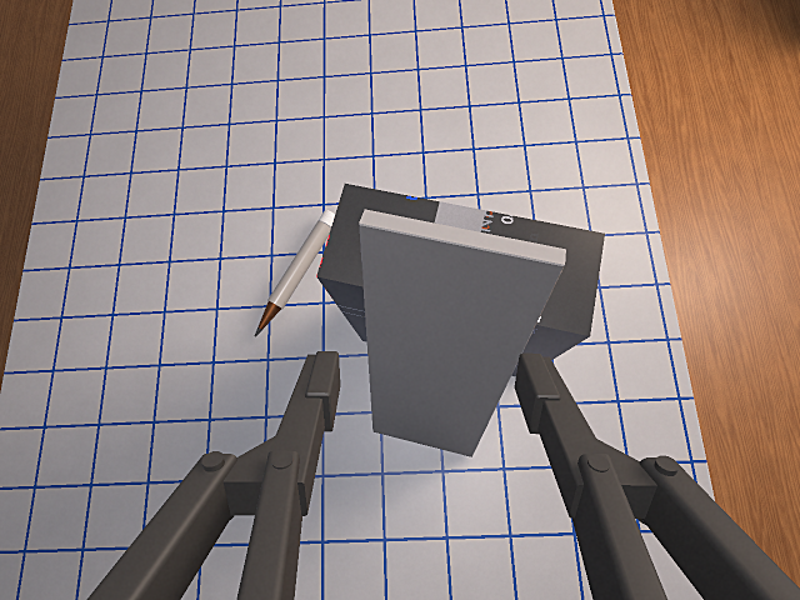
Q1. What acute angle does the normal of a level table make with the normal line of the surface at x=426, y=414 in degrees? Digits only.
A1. 70

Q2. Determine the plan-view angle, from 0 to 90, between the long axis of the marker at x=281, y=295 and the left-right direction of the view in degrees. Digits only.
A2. 61

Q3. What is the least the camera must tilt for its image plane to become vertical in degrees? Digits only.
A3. 74

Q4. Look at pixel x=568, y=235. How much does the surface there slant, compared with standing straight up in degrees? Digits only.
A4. 90

